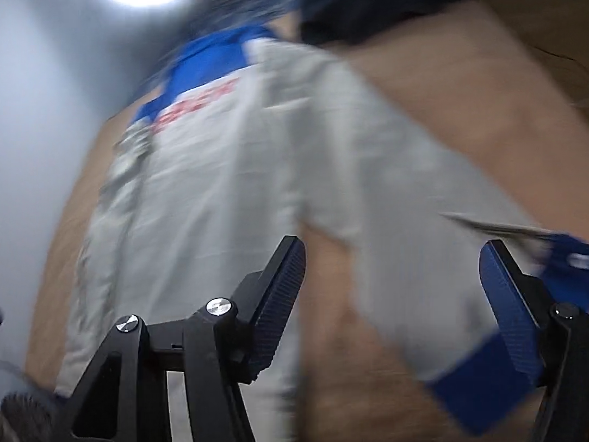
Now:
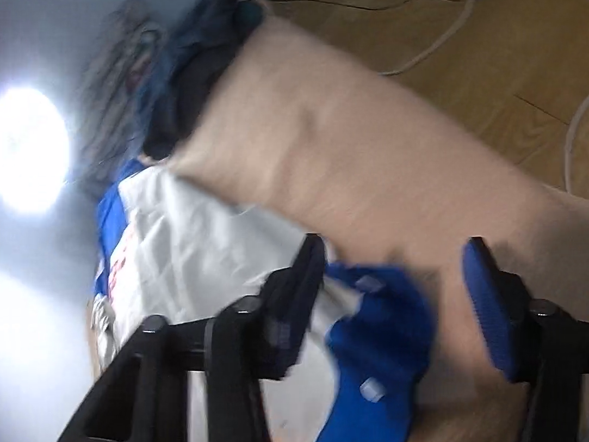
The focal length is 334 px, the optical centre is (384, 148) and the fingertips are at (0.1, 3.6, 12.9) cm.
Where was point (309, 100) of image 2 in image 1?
[529, 103]
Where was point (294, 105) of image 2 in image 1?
[510, 97]
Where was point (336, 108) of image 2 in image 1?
[554, 125]
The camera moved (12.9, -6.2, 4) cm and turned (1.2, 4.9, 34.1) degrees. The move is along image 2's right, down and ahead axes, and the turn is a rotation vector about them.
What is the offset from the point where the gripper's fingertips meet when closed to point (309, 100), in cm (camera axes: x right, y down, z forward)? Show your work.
Same point in image 1: (529, 103)
Lens distortion: too large to triangulate
Estimated depth ~ 26.1 cm
Right of the camera ~ -6.1 cm
Down from the camera ~ -3.8 cm
From the fingertips = (right, down, depth) - fingertips = (-6.1, -3.8, 26.1) - (0.1, 3.6, 12.9) = (-6.2, -7.4, 13.2) cm
Would the fingertips close on that exact spot? no
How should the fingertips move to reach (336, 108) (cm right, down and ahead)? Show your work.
Same point in image 1: (554, 125)
Lens distortion: too large to triangulate
Estimated depth ~ 23.8 cm
Right of the camera = (x - centre x) * depth / focal length = (336 - 384) * 23.8 / 334 = -3.4 cm
Down from the camera = (y - centre y) * depth / focal length = (108 - 148) * 23.8 / 334 = -2.9 cm
From the fingertips = (right, down, depth) - fingertips = (-3.4, -2.9, 23.8) - (0.1, 3.6, 12.9) = (-3.5, -6.5, 10.9) cm
Would the fingertips close on that exact spot? no
